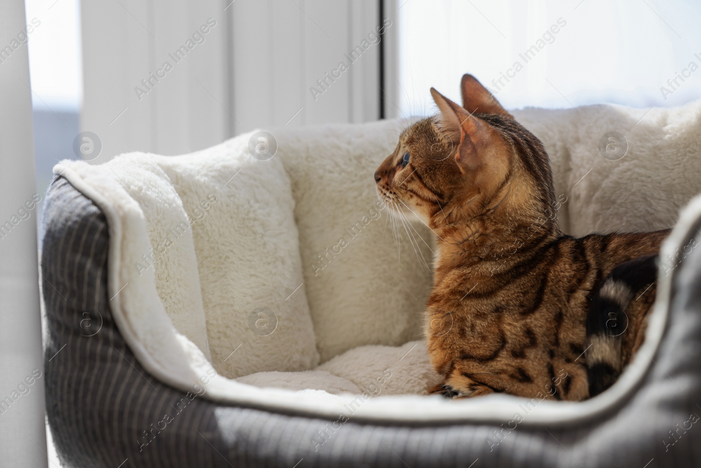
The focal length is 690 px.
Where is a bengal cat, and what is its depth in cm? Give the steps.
Location: (512, 259)
Edge pixels: (431, 88), (591, 394)
Size in pixels = √((591 - 431)² + (394 - 88)²) = 345 px
Physical size ≈ 23.0 cm
Depth = focal length × physical size / size in pixels = 690 × 23.0 / 345 = 46.0 cm
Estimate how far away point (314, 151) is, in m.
0.624
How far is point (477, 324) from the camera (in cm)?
44.9
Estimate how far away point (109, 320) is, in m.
0.400
